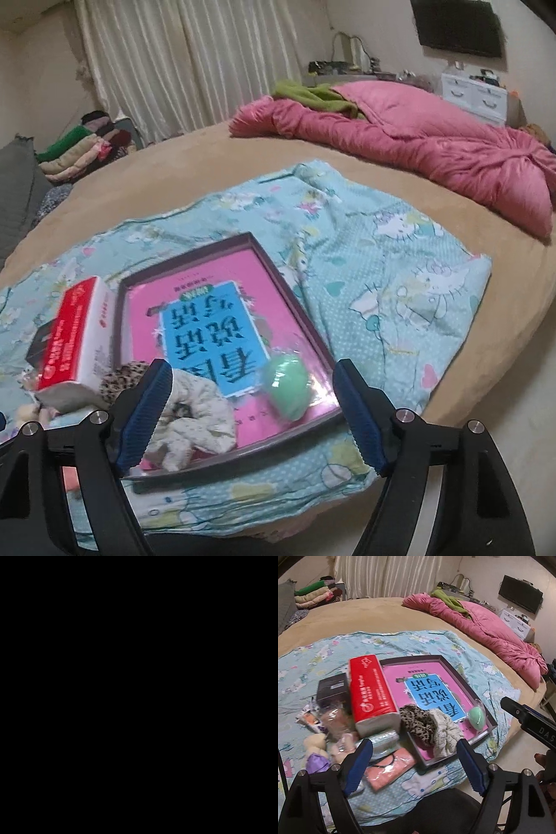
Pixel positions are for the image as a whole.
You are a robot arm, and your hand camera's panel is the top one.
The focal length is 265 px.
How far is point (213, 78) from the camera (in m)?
2.083
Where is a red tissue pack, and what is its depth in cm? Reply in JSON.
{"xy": [76, 338], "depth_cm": 24.2}
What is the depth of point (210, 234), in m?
0.491
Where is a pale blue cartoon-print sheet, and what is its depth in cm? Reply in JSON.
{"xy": [388, 265], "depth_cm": 32.8}
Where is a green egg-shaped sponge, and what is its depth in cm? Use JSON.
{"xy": [288, 387], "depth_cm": 21.2}
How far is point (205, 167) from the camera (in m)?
0.816
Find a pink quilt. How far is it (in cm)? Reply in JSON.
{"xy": [431, 146], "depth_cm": 46.2}
